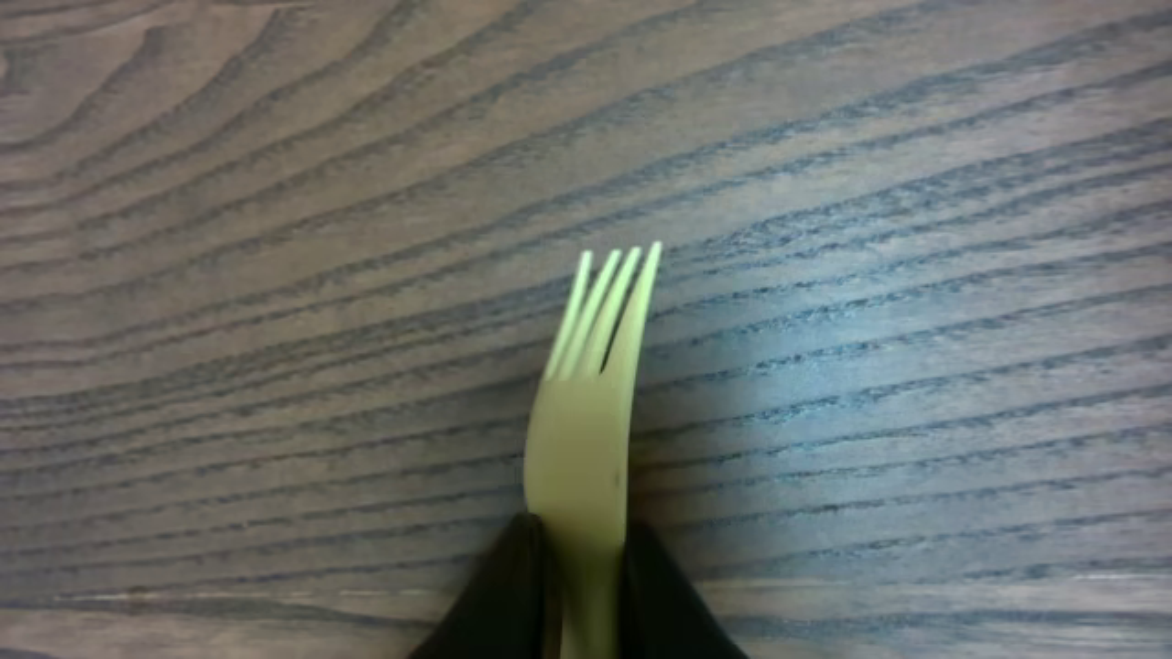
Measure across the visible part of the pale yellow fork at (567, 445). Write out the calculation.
True size: about 1.7 cm
Edges: (528, 441), (626, 452)
Size in the image = sqrt((626 - 528)^2 + (452 - 441)^2) = 99 px
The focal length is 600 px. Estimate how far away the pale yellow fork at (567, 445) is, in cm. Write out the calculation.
Depth = focal length * true size / size in the image = 600 * 1.7 / 99 = 10.3 cm
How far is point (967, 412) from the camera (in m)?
0.096
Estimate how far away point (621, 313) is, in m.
0.106
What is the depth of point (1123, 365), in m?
0.094
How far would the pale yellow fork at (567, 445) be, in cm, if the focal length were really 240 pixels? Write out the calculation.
Depth = focal length * true size / size in the image = 240 * 1.7 / 99 = 4.1 cm
